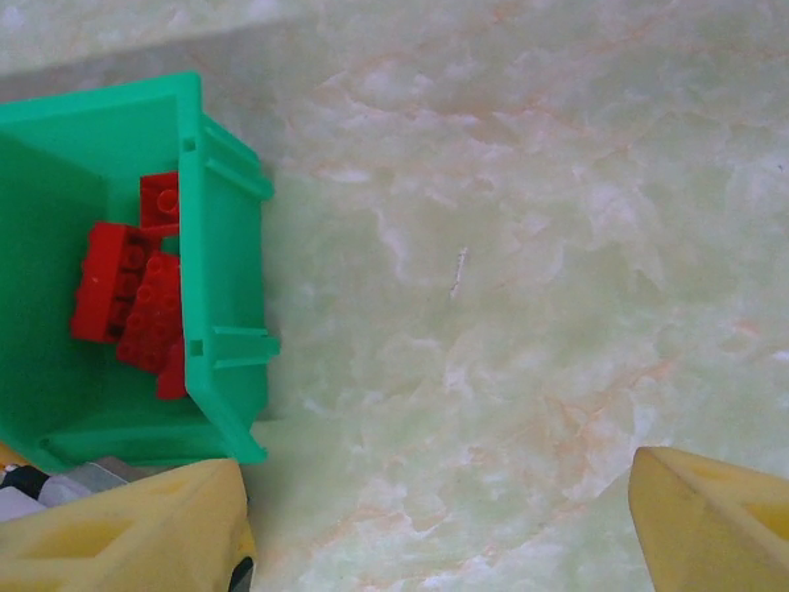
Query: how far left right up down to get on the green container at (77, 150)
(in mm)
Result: 190 mm to the left and 19 mm up
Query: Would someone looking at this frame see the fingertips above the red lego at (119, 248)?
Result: no
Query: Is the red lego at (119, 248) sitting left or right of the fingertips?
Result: left
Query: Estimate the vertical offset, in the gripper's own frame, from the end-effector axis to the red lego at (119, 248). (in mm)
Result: 29 mm down
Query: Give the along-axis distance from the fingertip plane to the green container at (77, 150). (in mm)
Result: 208 mm
